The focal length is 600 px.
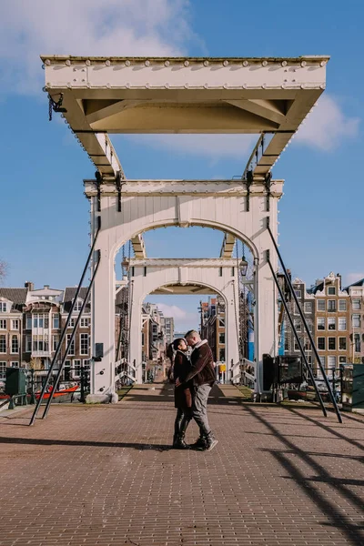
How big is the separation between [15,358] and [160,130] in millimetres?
53832

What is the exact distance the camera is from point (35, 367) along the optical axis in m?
62.6

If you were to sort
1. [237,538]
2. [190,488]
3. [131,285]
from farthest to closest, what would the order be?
[131,285]
[190,488]
[237,538]

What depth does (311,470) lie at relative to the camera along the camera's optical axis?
676 centimetres

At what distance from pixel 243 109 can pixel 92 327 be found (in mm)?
6255

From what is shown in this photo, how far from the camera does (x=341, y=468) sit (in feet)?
22.7

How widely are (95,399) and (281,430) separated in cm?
568

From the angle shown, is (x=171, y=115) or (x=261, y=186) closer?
(x=171, y=115)

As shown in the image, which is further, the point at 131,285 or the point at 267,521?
the point at 131,285

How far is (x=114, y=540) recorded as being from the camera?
14.7 ft

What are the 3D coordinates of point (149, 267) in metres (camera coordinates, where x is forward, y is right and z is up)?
(24.33, -1.32, 0.24)

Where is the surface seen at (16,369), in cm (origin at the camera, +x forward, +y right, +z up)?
(1309, -362, -210)

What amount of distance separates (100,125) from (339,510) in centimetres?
889

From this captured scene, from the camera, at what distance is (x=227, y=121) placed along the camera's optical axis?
1179 cm

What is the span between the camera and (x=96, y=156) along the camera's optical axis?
43.3ft

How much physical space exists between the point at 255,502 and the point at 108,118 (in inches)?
334

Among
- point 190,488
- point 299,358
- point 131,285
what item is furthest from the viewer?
point 131,285

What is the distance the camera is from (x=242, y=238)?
48.0 feet

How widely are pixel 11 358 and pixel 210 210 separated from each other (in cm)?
5183

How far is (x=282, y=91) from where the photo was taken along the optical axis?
32.9 feet

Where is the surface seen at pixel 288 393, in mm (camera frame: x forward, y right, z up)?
(16312, 2896, -3293)

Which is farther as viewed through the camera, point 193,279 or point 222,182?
point 193,279

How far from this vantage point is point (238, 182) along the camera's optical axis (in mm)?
14555
